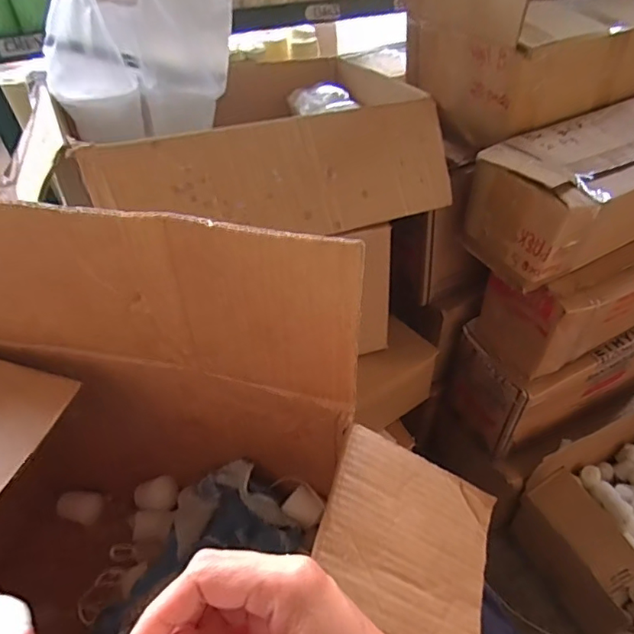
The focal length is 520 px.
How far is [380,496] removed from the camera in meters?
0.404

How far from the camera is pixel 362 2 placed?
1.222m

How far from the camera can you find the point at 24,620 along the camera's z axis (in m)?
0.242

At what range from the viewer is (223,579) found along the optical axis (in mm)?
227

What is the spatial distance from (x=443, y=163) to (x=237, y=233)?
40.9 centimetres

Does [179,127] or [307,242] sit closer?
[307,242]

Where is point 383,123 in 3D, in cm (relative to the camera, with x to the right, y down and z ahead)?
(8.5, -23.4, 65.7)

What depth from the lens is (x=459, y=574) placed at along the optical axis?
0.400 metres

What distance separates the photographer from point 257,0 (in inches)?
44.48

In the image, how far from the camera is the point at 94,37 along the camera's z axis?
2.290 ft

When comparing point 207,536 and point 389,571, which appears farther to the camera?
point 207,536

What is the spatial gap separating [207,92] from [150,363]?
1.469 feet

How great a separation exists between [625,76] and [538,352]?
0.496 meters

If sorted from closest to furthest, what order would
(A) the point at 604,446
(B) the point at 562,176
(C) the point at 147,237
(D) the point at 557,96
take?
(C) the point at 147,237
(B) the point at 562,176
(D) the point at 557,96
(A) the point at 604,446

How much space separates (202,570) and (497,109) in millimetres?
775

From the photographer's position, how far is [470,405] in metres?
0.984

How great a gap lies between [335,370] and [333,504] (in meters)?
0.108

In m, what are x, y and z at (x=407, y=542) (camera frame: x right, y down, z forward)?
(0.072, 0.179, 0.391)

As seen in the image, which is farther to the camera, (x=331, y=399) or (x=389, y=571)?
(x=331, y=399)

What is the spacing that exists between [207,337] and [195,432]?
0.172m

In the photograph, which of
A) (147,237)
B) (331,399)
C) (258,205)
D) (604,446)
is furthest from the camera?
(604,446)

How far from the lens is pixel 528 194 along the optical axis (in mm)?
682

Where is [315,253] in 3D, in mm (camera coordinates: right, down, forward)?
(1, -43, 376)
